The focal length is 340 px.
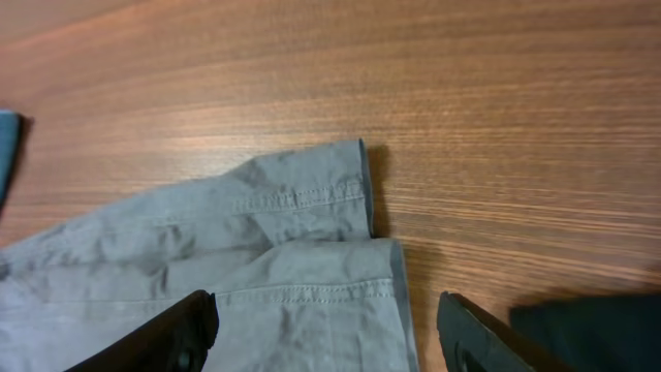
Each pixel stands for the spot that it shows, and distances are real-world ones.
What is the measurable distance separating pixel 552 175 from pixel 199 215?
0.774ft

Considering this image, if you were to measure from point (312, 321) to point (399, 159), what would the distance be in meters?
0.112

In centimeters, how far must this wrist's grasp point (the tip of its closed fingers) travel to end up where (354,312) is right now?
10.0

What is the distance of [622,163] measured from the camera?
16.7cm

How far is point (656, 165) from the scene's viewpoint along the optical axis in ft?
0.528

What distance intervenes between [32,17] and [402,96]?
56.9cm

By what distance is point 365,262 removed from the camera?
0.608ft

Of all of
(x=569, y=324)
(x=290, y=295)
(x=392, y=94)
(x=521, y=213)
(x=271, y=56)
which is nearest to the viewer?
(x=569, y=324)

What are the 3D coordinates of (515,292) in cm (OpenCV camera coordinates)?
(9.9, 5.7, 17.4)

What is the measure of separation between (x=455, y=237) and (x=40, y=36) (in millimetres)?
587

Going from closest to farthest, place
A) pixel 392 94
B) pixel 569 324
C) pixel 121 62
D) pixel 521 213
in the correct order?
pixel 569 324 < pixel 521 213 < pixel 392 94 < pixel 121 62

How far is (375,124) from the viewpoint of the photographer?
22.6cm

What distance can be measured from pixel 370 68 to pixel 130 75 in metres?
0.268

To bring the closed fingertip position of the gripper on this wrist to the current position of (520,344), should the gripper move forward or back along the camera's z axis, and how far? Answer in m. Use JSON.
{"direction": "back", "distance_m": 0.031}

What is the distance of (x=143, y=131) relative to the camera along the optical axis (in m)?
0.325

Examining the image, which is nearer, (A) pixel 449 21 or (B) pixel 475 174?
(B) pixel 475 174

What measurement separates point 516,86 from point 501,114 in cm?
1.8

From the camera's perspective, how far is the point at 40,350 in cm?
30.2

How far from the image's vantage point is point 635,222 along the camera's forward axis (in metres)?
0.160

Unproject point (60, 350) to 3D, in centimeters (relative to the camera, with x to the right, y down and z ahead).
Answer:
(-23.5, 14.6, 29.2)

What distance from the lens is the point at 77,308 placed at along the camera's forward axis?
0.291 meters

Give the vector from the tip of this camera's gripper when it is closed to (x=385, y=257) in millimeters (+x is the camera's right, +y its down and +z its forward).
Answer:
(32, 5, 86)

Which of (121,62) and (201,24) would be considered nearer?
(201,24)

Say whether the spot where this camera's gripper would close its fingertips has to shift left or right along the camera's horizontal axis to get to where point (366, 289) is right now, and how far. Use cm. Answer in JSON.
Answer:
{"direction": "right", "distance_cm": 2.1}

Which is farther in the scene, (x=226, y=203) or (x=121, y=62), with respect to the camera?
(x=121, y=62)

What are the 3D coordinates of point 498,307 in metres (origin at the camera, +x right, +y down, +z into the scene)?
(0.090, 0.065, 0.176)

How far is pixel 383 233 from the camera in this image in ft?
0.687
